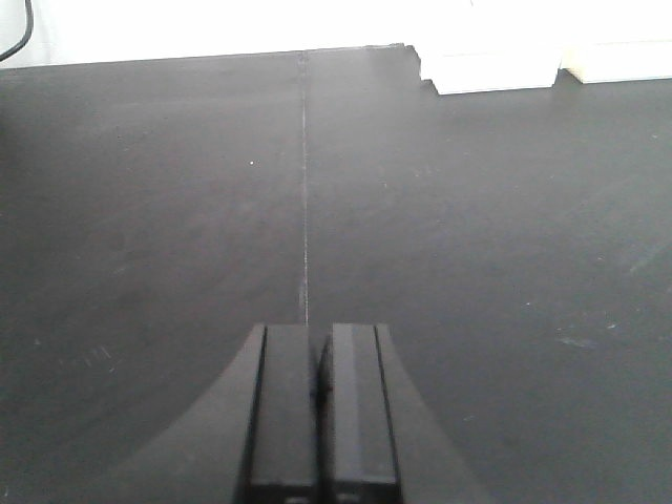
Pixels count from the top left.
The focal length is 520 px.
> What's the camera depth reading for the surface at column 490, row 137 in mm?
approximately 495 mm
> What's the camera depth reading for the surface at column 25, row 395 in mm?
approximately 278 mm
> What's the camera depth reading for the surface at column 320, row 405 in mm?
approximately 92 mm
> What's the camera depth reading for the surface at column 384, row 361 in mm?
approximately 96 mm
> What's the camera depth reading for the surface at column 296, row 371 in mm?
approximately 94 mm
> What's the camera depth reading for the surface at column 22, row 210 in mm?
approximately 439 mm
